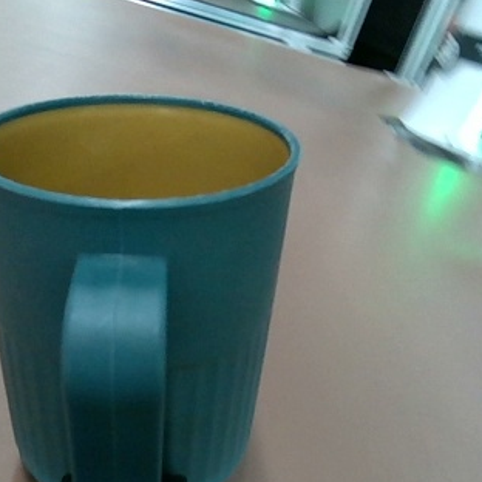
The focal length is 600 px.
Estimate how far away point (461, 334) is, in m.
0.351
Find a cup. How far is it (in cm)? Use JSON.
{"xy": [130, 212], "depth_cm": 10.5}
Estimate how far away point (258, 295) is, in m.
0.132
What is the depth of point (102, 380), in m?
0.096
